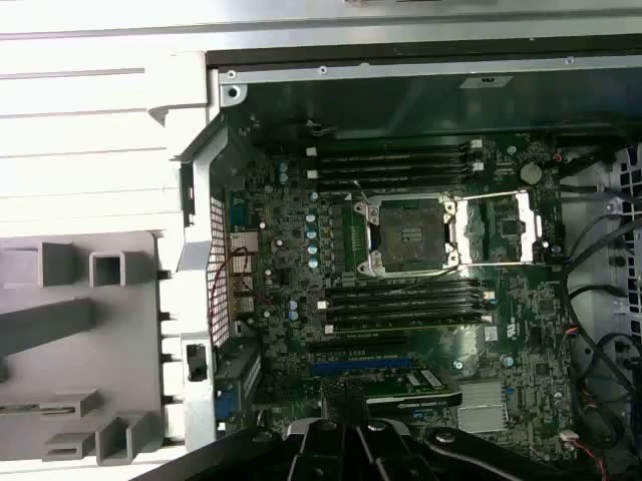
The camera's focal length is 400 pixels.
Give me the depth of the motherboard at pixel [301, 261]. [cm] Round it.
It's roughly 36 cm from the lens.

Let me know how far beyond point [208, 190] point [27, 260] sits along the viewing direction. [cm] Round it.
Point [27, 260] is farther by 14 cm.

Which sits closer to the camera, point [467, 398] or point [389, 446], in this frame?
The nearer one is point [389, 446].

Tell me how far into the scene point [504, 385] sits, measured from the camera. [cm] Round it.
About 36 cm.

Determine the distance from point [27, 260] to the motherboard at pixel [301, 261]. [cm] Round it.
About 26 cm, straight-line.

